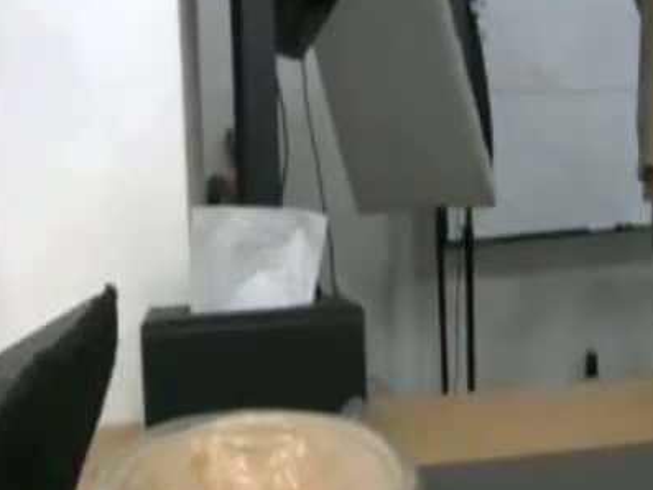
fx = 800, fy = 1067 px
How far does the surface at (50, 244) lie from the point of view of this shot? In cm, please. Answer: 84.7 cm.
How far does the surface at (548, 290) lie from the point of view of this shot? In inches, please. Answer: 124.2 in.
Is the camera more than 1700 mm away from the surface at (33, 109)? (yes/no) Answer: No.
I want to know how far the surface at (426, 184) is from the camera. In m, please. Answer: 2.059 m.
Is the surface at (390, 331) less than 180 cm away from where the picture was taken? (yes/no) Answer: No.
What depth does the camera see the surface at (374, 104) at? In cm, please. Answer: 207.5 cm.
